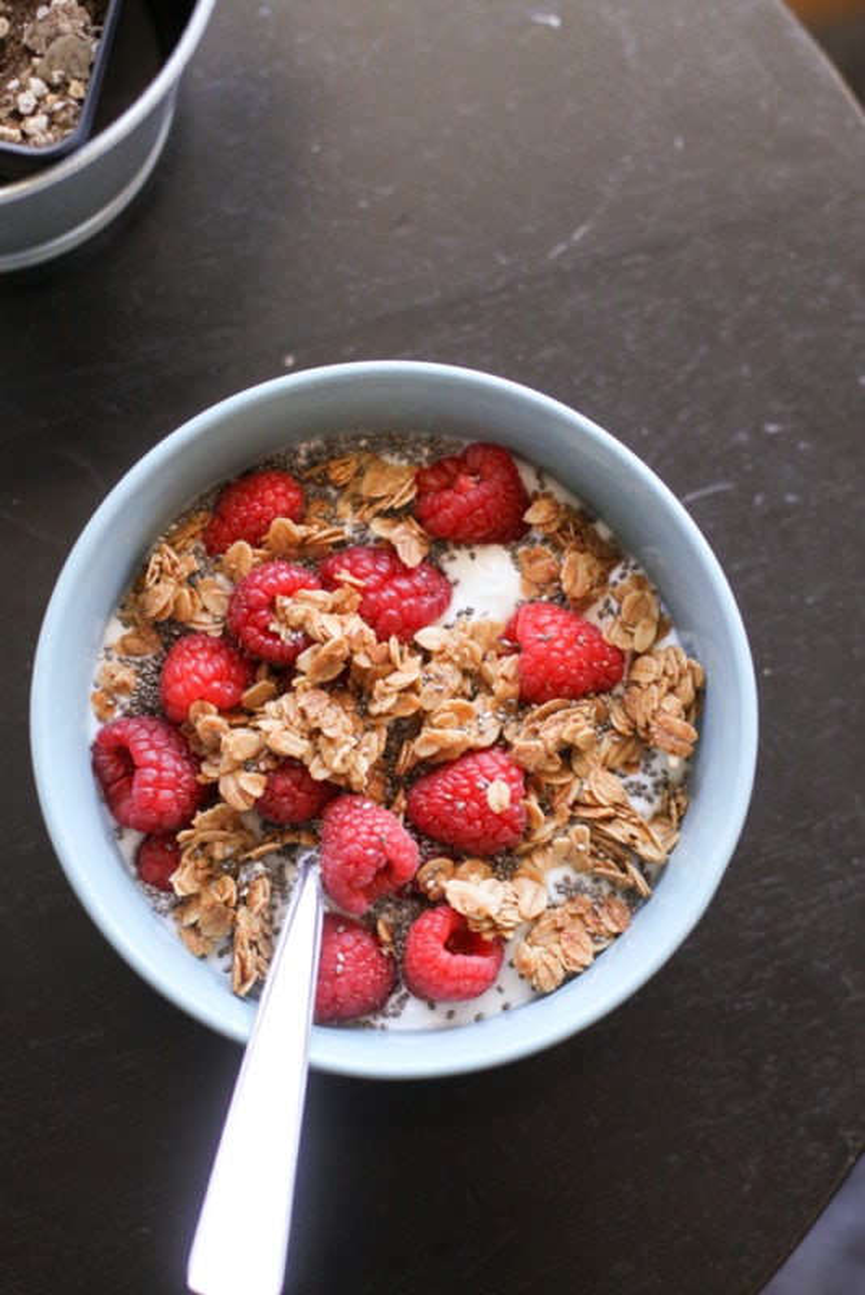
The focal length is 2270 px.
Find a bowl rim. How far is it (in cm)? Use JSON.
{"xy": [342, 1040], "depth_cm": 45.0}
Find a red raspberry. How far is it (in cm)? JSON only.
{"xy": [391, 590], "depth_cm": 46.1}
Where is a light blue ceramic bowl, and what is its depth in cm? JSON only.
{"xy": [396, 410], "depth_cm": 47.1}
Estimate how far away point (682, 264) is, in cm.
51.1
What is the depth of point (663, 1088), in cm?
49.5
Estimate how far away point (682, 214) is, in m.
0.513
